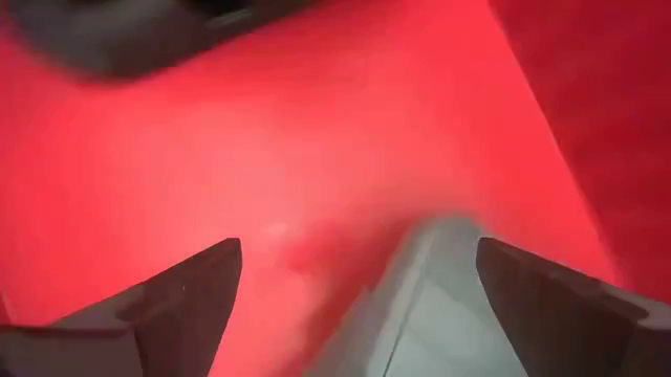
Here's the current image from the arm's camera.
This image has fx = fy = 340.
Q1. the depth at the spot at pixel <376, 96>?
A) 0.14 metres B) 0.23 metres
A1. B)

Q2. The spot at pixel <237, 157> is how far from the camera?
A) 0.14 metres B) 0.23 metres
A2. B)

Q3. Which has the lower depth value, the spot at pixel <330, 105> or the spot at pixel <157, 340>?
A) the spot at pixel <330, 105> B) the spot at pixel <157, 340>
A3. B)

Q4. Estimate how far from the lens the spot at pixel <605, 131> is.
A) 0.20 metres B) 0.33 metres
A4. A)

